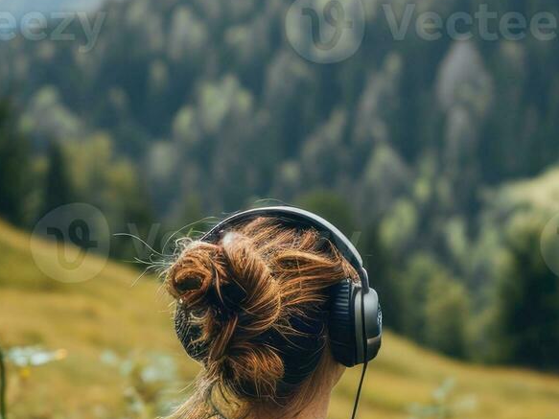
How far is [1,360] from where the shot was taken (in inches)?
218

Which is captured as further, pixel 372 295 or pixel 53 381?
pixel 53 381

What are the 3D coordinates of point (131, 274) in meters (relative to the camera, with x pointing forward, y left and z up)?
(46.41, 7.04, -3.22)

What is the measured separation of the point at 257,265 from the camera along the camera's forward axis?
8.95 feet

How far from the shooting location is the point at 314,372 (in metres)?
2.91

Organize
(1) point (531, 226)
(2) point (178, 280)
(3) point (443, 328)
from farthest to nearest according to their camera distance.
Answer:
(3) point (443, 328) → (1) point (531, 226) → (2) point (178, 280)

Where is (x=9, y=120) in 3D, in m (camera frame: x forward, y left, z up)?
(58.24, 15.77, 5.15)

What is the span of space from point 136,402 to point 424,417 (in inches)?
183

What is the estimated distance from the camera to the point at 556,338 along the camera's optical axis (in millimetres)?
51723

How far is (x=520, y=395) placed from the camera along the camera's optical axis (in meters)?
36.1

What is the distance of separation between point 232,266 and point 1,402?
3.47 m

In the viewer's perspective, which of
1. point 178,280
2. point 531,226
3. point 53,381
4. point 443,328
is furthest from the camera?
point 443,328

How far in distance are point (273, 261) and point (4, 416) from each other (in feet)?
11.4

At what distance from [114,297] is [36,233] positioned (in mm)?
31024

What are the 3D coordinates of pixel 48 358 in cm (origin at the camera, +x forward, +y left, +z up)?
(580, 138, -90)

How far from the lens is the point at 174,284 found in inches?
109

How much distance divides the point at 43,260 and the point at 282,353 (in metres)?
35.0

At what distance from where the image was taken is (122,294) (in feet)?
119

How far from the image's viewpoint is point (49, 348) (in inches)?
889

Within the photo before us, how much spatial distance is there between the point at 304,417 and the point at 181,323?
550 mm

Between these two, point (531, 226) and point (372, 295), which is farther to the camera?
point (531, 226)

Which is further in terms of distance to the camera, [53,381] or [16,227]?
[16,227]

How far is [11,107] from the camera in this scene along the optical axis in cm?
5827
